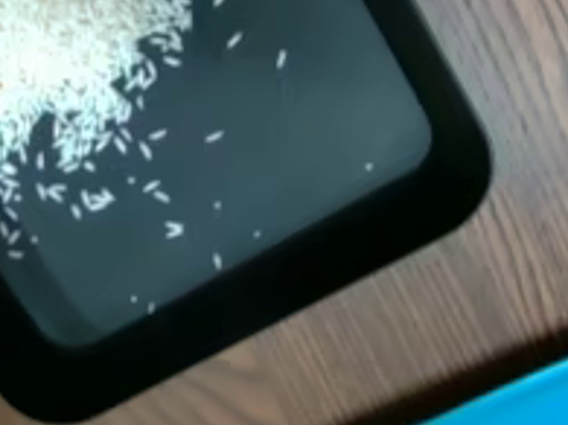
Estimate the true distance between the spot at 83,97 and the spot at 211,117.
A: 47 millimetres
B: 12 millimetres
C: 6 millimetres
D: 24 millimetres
A: 47 millimetres
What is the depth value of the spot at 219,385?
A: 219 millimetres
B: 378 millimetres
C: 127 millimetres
B: 378 millimetres
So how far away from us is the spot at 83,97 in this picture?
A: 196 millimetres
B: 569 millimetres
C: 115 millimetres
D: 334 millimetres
D: 334 millimetres
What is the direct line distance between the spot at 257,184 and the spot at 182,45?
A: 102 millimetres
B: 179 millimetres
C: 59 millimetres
C: 59 millimetres
